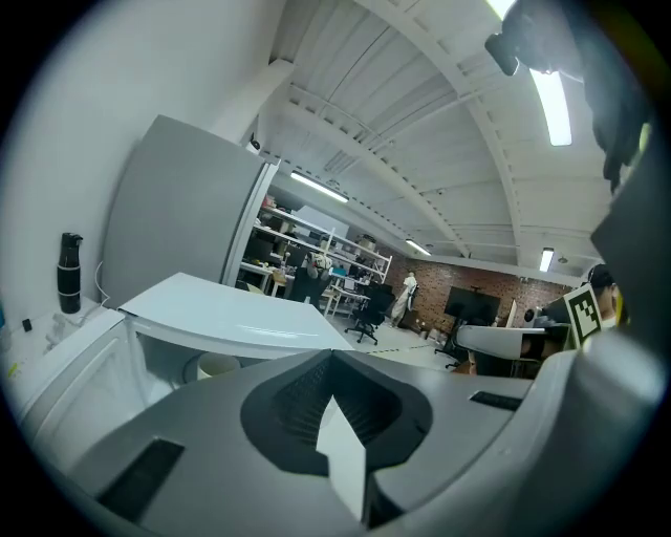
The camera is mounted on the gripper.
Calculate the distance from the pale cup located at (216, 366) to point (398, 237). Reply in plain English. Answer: It's about 5.17 m.
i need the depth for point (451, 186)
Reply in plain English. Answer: That's 2.01 m.
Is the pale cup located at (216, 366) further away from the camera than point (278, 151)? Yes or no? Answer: No.
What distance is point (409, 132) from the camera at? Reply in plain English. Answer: 1.46 m from the camera.
